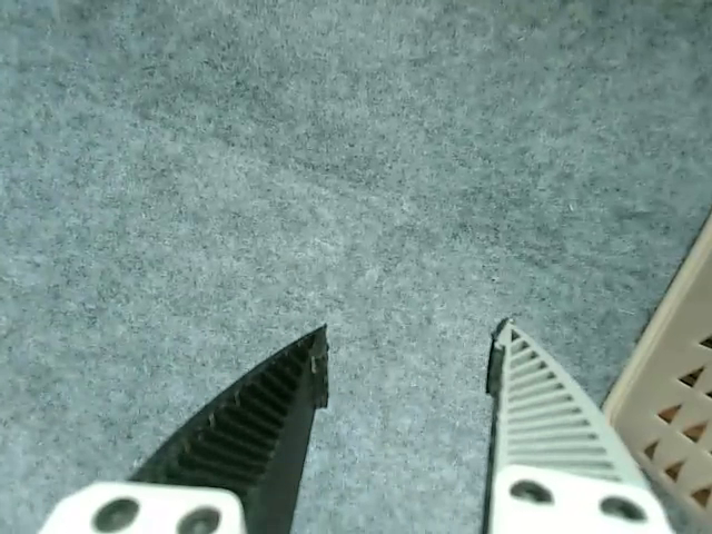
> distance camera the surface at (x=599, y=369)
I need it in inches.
8.5 in
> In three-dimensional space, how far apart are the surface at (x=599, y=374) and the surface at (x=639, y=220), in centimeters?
6.7 cm
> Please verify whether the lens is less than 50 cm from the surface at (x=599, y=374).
Yes
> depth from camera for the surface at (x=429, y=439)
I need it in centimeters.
21.9 cm
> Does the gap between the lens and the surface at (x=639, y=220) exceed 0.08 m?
Yes
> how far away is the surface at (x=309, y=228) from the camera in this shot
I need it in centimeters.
21.4 cm
